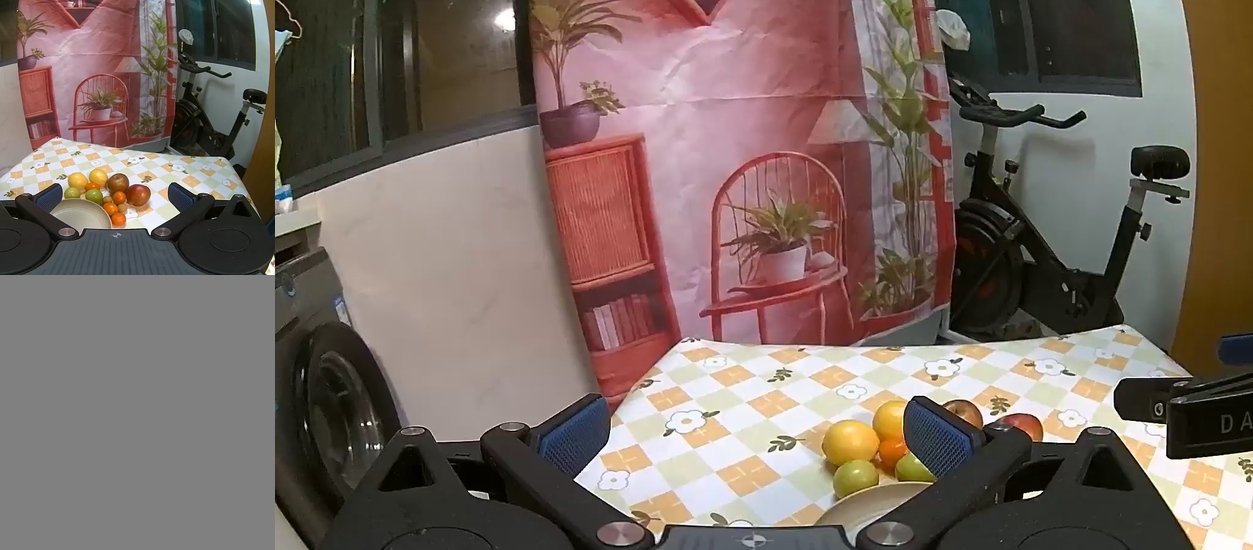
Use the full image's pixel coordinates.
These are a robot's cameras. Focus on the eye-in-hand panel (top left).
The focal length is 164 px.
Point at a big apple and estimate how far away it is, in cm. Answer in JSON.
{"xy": [138, 194], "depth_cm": 41.1}
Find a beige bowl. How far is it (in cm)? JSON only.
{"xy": [70, 208], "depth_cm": 41.4}
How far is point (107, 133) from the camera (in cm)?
123.1
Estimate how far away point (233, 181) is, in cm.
48.6
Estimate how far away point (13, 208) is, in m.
0.075
